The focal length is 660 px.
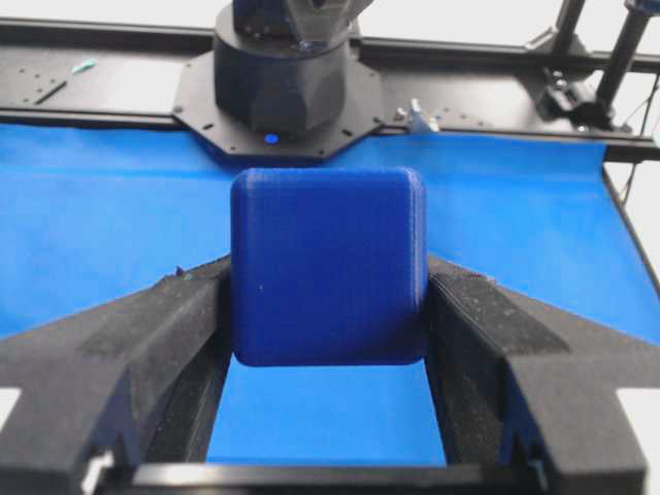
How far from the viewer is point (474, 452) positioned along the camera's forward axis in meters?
0.122

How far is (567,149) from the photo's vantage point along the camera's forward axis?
613 millimetres

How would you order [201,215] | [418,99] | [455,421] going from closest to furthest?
[455,421], [201,215], [418,99]

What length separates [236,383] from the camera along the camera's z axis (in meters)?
0.447

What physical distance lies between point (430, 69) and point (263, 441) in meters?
0.474

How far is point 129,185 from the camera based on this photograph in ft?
1.857

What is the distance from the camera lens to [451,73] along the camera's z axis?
728mm

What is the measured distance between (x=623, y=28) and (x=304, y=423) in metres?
0.511

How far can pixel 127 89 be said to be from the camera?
2.179 feet

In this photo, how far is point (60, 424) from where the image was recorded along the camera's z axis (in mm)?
87

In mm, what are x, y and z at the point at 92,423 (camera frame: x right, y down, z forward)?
(-30, 24, 88)

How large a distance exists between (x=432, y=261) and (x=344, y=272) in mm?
29

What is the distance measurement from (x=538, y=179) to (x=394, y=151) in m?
0.138

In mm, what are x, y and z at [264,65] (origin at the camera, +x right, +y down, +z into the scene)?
(-46, -149, 551)

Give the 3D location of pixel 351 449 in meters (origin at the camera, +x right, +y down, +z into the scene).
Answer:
(0.020, 0.132, 0.421)

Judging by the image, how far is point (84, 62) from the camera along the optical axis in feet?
2.271

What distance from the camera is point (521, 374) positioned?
3.58 inches

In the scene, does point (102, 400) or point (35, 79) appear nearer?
point (102, 400)

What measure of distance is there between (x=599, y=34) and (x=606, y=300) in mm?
442

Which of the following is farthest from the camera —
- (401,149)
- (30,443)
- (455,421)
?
(401,149)

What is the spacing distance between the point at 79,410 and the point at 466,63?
0.722 m

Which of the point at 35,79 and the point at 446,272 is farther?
the point at 35,79
